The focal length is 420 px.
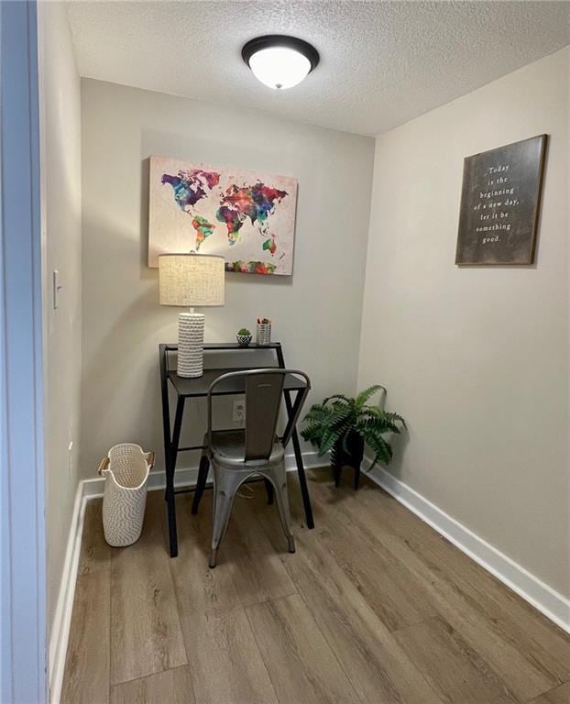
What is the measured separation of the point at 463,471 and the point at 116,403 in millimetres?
1819

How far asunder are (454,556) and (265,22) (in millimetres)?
2353

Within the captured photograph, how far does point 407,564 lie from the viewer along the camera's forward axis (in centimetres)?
192

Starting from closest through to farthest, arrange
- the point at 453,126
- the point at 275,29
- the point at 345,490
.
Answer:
the point at 275,29 → the point at 453,126 → the point at 345,490

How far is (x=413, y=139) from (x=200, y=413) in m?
1.95

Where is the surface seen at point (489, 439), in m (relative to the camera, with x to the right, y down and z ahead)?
(0.93, 0.40, 1.92)

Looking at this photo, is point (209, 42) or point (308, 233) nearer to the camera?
point (209, 42)

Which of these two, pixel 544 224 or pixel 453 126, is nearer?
pixel 544 224

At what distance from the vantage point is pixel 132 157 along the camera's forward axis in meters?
2.13

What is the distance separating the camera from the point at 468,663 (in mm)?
1441

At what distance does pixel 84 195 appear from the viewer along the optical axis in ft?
6.81

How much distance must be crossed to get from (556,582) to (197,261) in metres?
2.01

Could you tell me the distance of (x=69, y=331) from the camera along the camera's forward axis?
5.60 ft

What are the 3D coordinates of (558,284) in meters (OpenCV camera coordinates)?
(1.05, -0.26, 1.63)

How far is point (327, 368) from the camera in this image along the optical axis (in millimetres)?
2762

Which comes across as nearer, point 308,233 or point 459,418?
point 459,418

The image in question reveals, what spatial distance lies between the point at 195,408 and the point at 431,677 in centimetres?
164

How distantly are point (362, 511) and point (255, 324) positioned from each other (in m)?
1.22

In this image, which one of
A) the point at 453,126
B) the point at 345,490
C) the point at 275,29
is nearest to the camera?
the point at 275,29

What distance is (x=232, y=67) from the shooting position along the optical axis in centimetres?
185

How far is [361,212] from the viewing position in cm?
268

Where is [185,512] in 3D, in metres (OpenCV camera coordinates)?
(-0.52, 0.84, 2.23)

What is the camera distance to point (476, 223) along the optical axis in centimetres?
195
